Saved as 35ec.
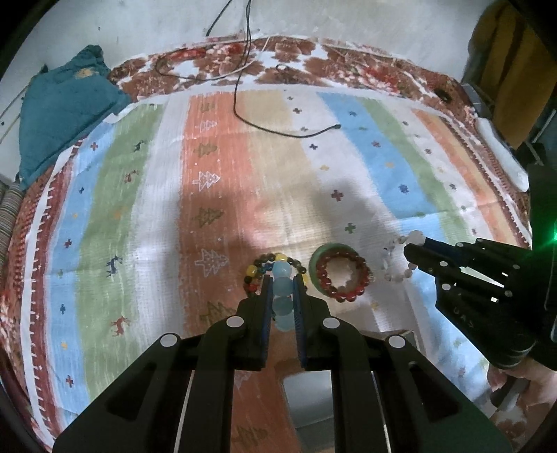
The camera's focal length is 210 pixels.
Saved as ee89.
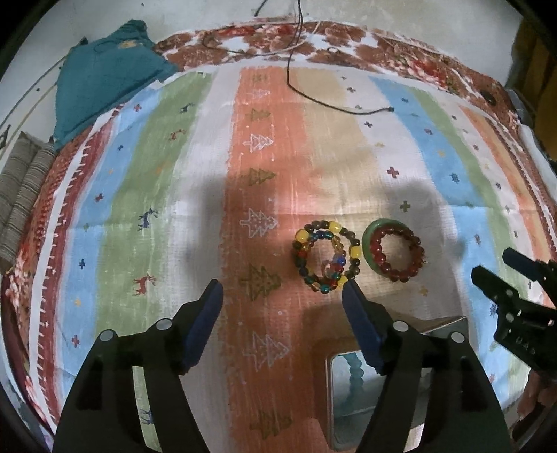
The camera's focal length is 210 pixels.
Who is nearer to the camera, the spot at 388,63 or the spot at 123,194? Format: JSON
{"value": "spot at 123,194"}
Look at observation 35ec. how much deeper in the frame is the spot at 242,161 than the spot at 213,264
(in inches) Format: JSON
{"value_in": 3.2}
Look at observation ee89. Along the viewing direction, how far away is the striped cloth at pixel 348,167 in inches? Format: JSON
{"value_in": 10.8}
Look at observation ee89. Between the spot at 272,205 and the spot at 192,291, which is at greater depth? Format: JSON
{"value": "spot at 272,205"}
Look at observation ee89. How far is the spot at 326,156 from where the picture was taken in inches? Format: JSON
{"value_in": 11.2}
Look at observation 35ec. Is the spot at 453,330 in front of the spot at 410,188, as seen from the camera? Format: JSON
{"value": true}
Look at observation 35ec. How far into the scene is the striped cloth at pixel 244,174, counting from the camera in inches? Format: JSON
{"value_in": 12.5}
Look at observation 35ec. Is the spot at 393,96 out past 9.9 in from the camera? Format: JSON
{"value": true}
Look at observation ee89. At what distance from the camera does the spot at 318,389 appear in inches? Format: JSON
{"value_in": 6.5}
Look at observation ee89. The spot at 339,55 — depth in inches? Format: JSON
{"value_in": 17.8}
